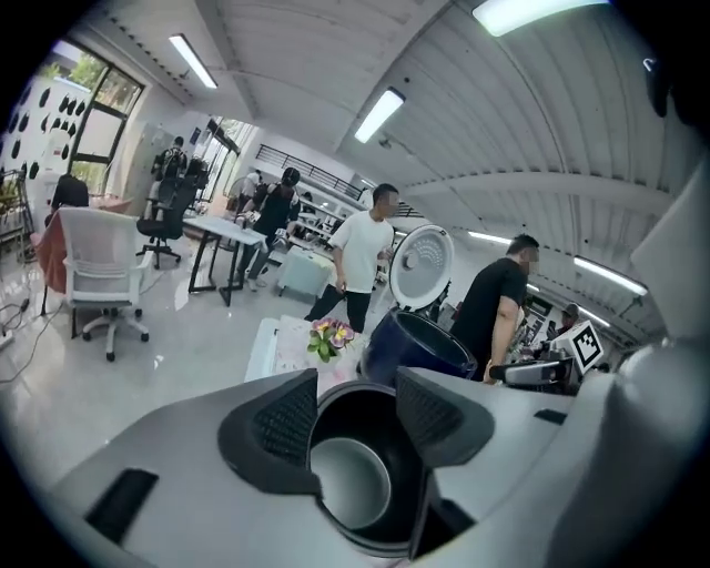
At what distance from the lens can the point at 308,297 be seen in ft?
8.06

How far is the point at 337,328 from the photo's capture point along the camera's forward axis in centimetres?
38.0

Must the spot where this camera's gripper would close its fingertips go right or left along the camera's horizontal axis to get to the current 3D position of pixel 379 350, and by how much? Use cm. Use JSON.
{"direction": "right", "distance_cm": 5.5}

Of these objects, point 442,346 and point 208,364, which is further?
point 208,364

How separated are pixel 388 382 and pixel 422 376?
325 millimetres

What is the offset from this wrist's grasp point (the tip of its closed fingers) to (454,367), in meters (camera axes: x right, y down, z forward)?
(0.197, 0.115, 0.182)

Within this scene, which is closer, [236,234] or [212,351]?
[212,351]

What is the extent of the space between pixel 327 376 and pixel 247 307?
5.229 ft

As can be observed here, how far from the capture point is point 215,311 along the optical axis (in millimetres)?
1315

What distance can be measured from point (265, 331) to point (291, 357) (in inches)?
4.60

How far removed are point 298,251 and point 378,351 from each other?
6.832 ft

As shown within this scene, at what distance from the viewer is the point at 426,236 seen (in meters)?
0.46

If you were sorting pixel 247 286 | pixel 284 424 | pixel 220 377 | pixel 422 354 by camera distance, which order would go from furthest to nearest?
pixel 247 286 → pixel 220 377 → pixel 422 354 → pixel 284 424

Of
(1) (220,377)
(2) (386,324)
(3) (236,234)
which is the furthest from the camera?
(3) (236,234)

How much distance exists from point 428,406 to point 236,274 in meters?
2.25

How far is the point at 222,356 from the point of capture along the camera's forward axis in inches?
38.76

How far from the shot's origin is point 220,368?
2.937 feet

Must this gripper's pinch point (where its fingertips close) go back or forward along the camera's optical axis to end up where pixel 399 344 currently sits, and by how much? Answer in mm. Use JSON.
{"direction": "forward", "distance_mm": 235}

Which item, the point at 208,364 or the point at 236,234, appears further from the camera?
the point at 236,234

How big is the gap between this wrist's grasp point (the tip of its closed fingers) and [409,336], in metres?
0.26

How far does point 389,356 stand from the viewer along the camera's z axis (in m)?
0.36

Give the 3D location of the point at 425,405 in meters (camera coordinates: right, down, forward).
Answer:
(0.033, 0.056, 0.064)

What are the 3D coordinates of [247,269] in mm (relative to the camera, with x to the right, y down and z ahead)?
(-1298, -201, 1860)

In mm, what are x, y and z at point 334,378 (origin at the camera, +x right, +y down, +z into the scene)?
(-50, 245, 404)

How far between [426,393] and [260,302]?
6.782 feet

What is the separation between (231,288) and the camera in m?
1.49

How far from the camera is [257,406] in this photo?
0.05 metres
